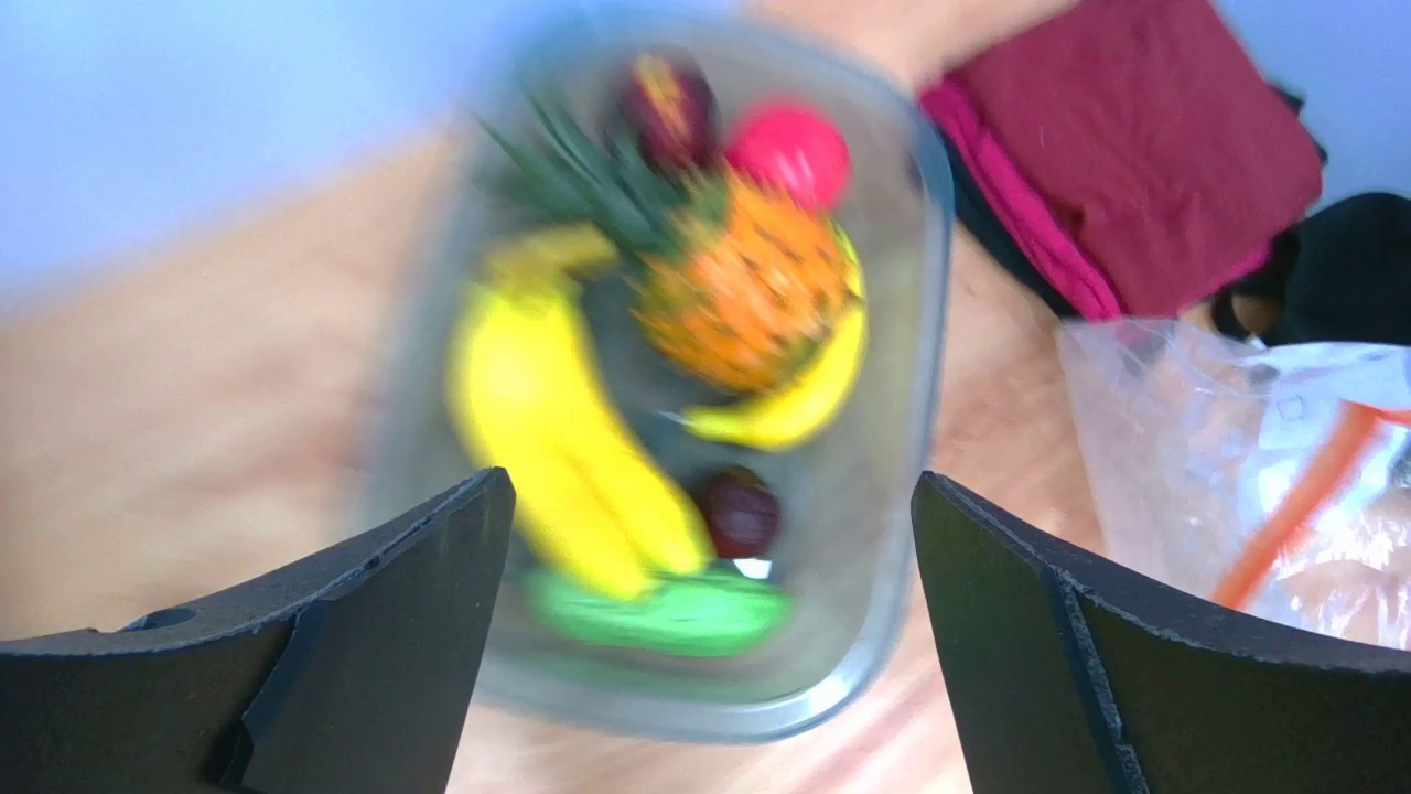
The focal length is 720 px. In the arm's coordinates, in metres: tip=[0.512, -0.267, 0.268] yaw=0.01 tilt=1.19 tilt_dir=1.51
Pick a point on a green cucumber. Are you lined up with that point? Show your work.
Green cucumber: at (708, 615)
Going straight down, the gripper lands at: (641, 566)
Gap right in the image ~ 0.033 m
Gap up in the image ~ -0.020 m
Image right, in the arm's axes = (cos(yaw), sin(yaw)) = (cos(0.01), sin(0.01)) = (1.000, 0.010)
Image up, in the arm's axes = (-sin(yaw), cos(yaw)) = (-0.010, 1.000)
Move = gap right * image right + gap up * image up = 0.033 * (1.000, 0.010) + (-0.020) * (-0.010, 1.000) = (0.033, -0.020) m
Goal = tip + move = (0.512, -0.267) + (0.033, -0.020) = (0.545, -0.287) m
Length of the move = sqrt(0.033**2 + (-0.020)**2) = 0.039 m
Lined up (within 0.02 m)? 0.039 >= 0.02, so no
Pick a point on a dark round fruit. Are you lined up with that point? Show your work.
Dark round fruit: at (736, 500)
Going straight down, the gripper lands at: (641, 566)
Gap right in the image ~ 0.050 m
Gap up in the image ~ 0.036 m
Image right, in the arm's axes = (cos(yaw), sin(yaw)) = (cos(0.01), sin(0.01)) = (1.000, 0.010)
Image up, in the arm's axes = (-sin(yaw), cos(yaw)) = (-0.010, 1.000)
Move = gap right * image right + gap up * image up = 0.050 * (1.000, 0.010) + 0.036 * (-0.010, 1.000) = (0.050, 0.036) m
Goal = tip + move = (0.512, -0.267) + (0.050, 0.036) = (0.562, -0.231) m
Length of the move = sqrt(0.050**2 + 0.036**2) = 0.062 m
Lined up (within 0.02 m)? 0.062 >= 0.02, so no
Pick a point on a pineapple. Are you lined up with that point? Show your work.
Pineapple: at (732, 251)
Going straight down, the gripper lands at: (641, 566)
Gap right in the image ~ 0.034 m
Gap up in the image ~ 0.142 m
Image right, in the arm's axes = (cos(yaw), sin(yaw)) = (cos(0.01), sin(0.01)) = (1.000, 0.010)
Image up, in the arm's axes = (-sin(yaw), cos(yaw)) = (-0.010, 1.000)
Move = gap right * image right + gap up * image up = 0.034 * (1.000, 0.010) + 0.142 * (-0.010, 1.000) = (0.033, 0.142) m
Goal = tip + move = (0.512, -0.267) + (0.033, 0.142) = (0.545, -0.125) m
Length of the move = sqrt(0.033**2 + 0.142**2) = 0.146 m
Lined up (within 0.02 m)? 0.146 >= 0.02, so no
